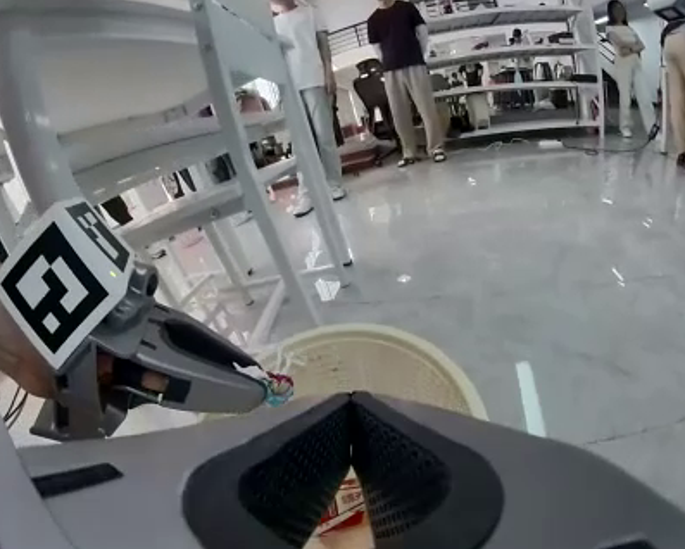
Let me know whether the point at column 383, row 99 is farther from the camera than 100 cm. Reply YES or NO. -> YES
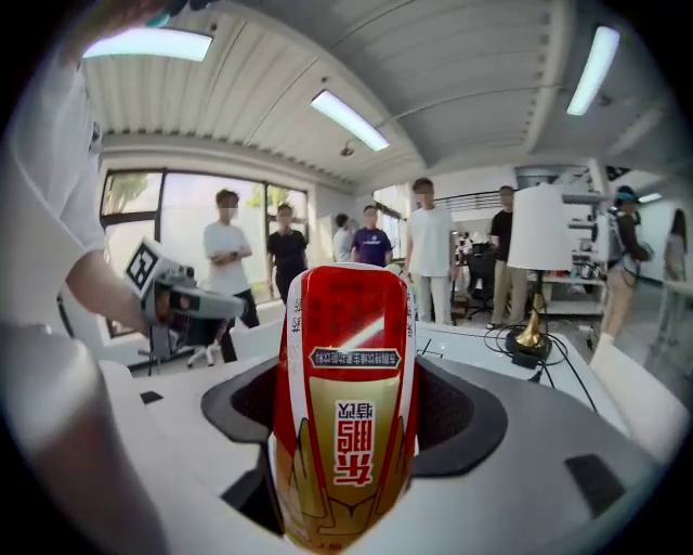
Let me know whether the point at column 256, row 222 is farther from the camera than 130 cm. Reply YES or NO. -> YES
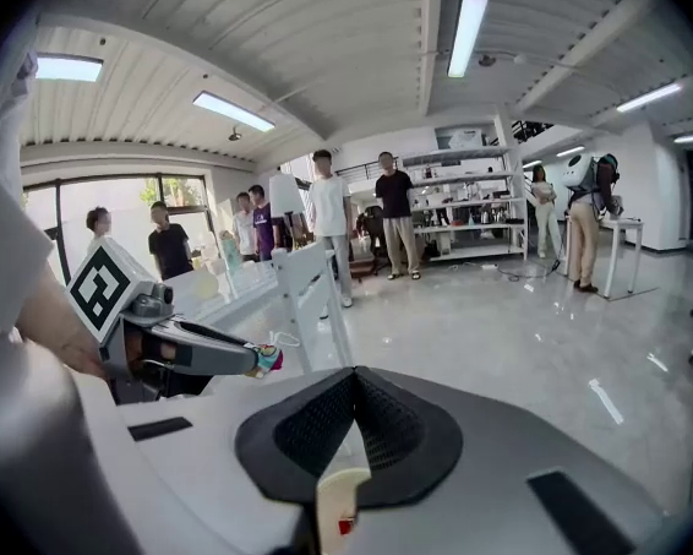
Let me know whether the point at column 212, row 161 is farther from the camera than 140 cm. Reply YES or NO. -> YES
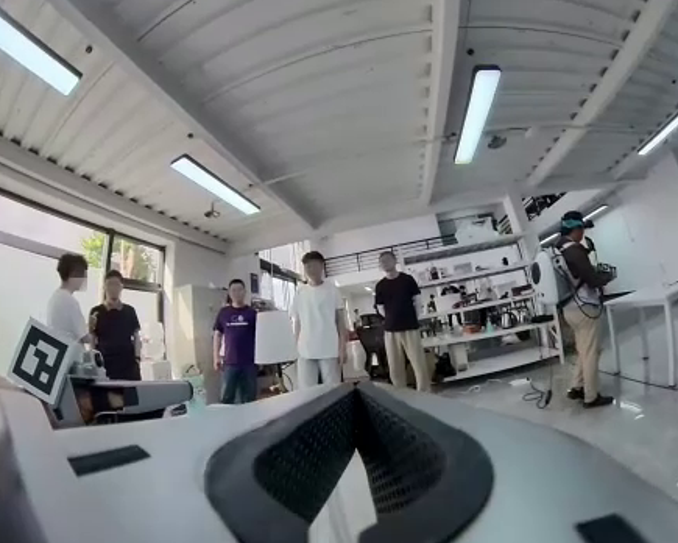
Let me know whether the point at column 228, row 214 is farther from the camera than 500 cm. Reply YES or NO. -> NO
